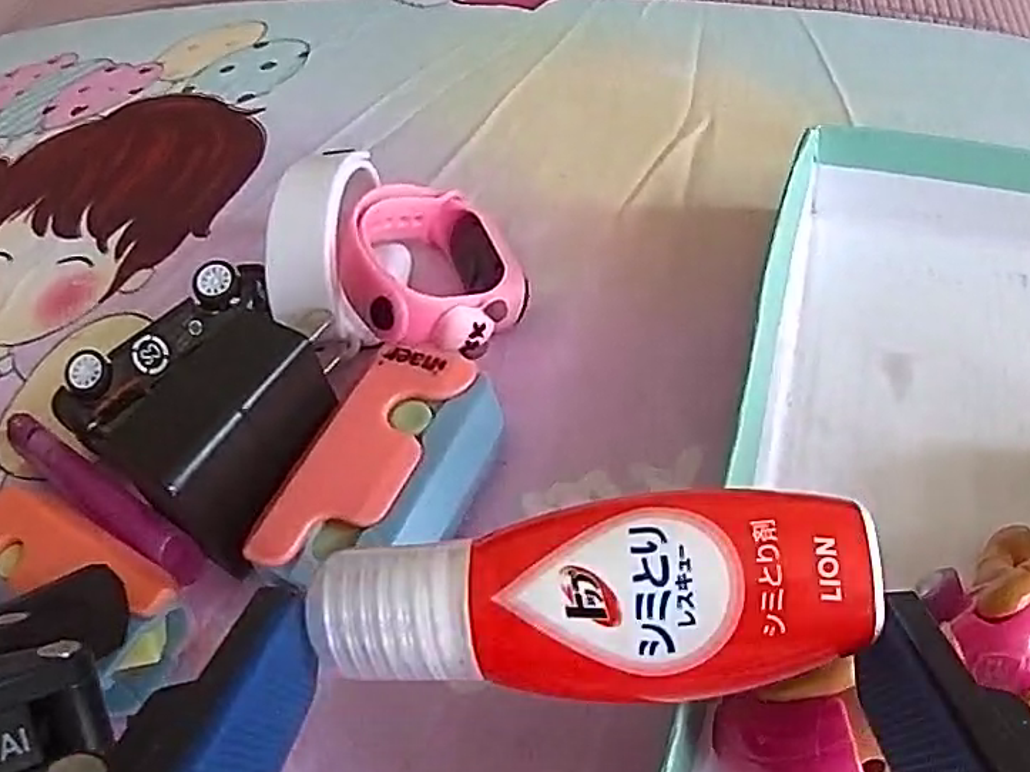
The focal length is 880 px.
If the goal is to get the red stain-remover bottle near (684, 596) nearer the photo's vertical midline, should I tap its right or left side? Right
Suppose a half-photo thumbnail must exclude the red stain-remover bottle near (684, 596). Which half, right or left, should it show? Left
